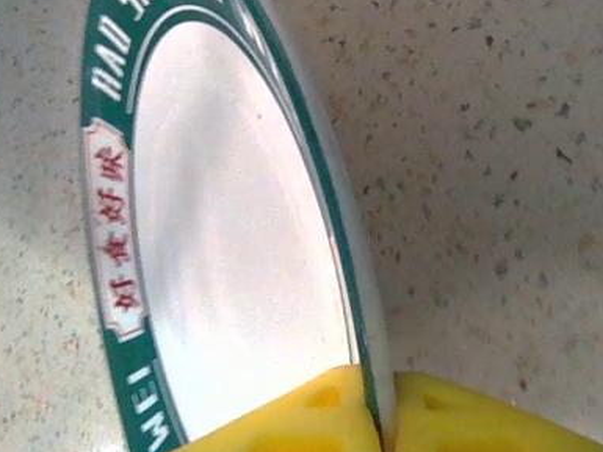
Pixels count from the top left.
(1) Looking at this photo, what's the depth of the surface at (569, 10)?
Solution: 124 millimeters
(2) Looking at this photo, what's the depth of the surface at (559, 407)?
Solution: 135 millimeters
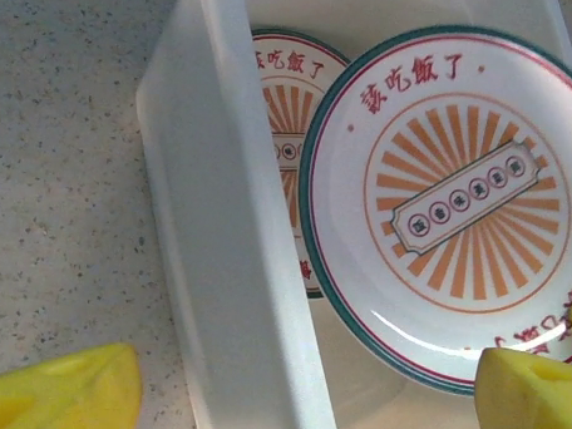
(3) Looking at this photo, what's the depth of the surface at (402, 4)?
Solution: 319 millimeters
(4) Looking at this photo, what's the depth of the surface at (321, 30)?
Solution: 341 millimeters
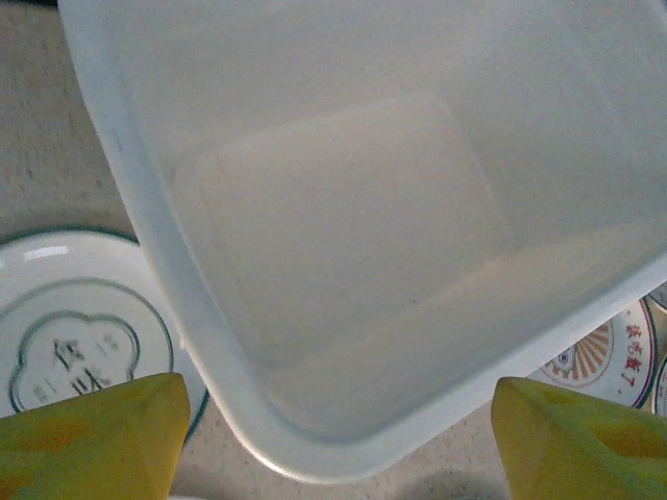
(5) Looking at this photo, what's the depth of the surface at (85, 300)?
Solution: 279 millimeters
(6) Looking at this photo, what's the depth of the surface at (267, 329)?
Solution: 310 millimeters
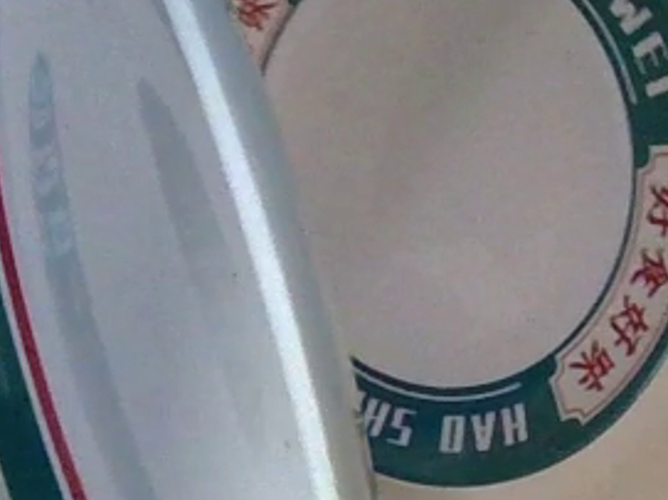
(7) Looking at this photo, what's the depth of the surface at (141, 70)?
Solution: 144 millimeters
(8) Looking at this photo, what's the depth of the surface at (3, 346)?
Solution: 213 millimeters
